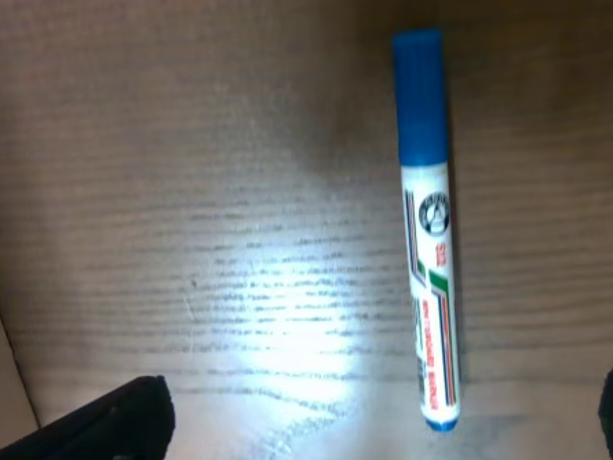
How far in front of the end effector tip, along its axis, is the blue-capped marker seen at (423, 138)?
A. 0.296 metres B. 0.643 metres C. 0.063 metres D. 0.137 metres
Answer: C
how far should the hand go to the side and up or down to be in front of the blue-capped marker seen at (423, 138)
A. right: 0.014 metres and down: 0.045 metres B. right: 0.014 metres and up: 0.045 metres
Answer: B
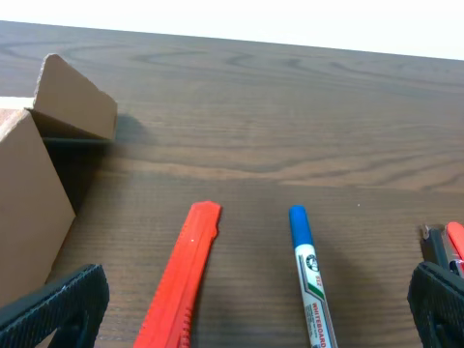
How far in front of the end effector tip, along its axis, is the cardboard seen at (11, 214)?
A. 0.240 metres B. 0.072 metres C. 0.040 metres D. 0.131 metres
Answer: B
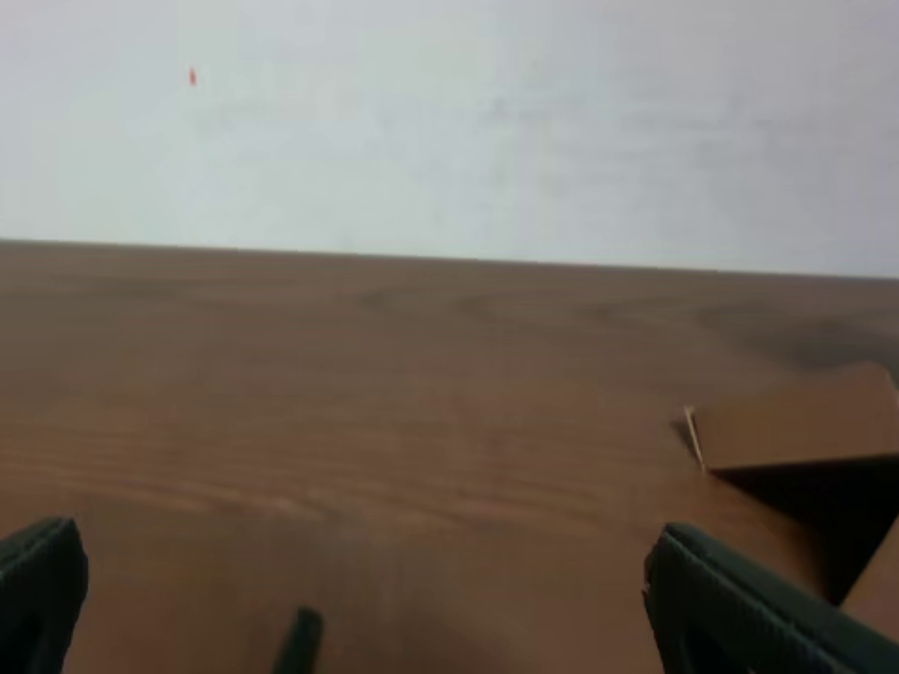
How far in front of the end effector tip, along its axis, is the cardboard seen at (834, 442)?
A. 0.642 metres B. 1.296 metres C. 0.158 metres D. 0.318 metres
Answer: C
